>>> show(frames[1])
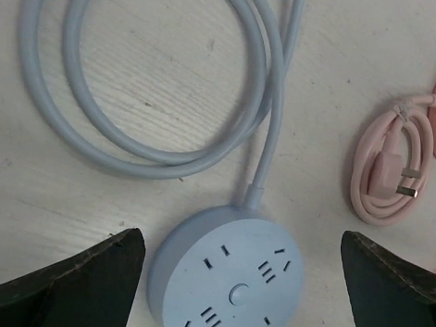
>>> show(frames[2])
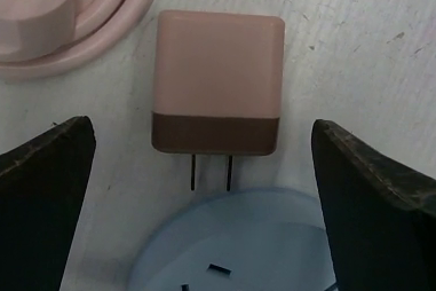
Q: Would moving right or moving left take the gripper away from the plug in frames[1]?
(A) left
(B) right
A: A
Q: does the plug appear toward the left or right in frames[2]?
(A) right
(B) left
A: B
